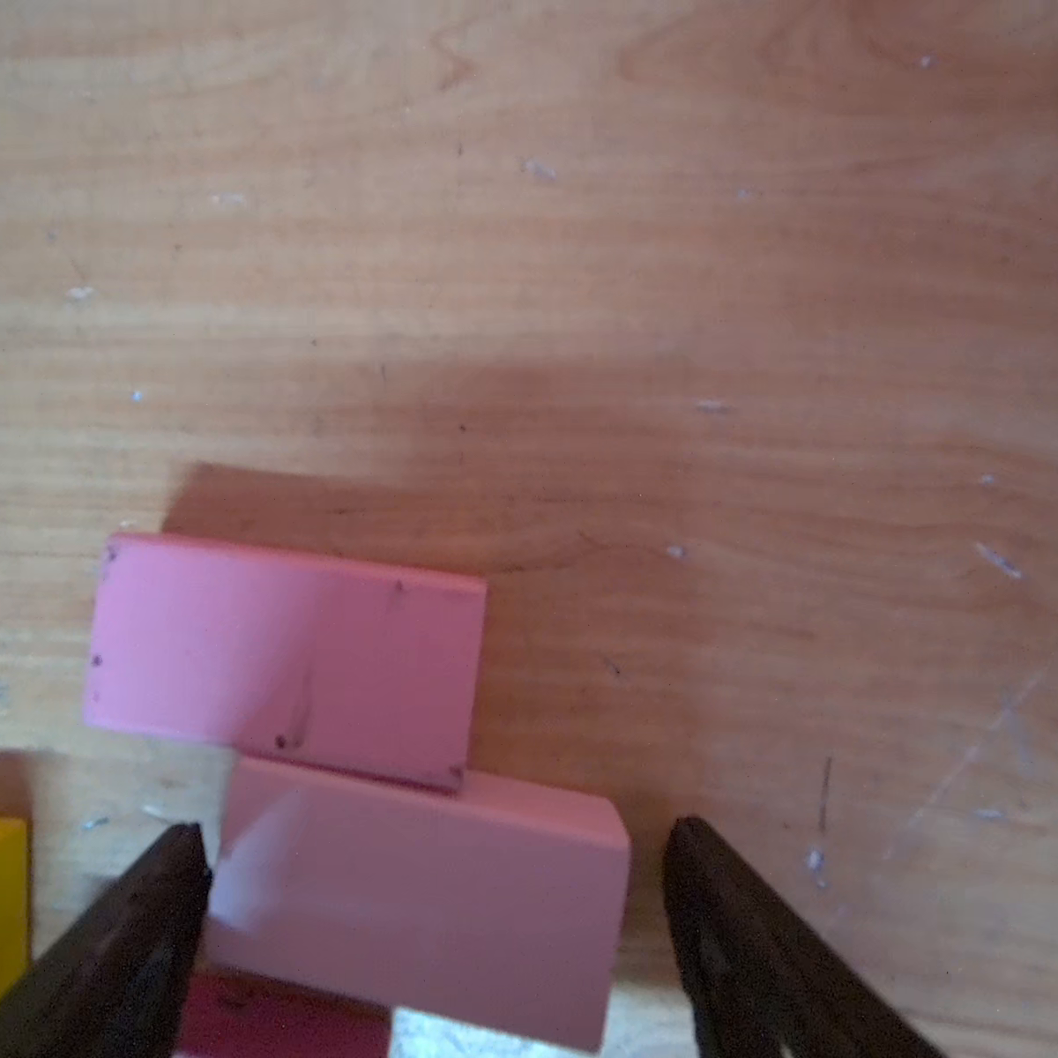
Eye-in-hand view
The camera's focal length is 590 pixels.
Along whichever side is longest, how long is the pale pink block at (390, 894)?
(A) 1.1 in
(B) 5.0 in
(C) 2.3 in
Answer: (C)
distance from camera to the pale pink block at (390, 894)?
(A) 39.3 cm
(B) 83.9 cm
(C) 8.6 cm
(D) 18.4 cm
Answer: (C)
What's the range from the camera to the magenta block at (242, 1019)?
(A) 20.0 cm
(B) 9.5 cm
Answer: (B)
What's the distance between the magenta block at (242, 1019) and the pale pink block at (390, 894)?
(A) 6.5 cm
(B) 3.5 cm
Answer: (B)
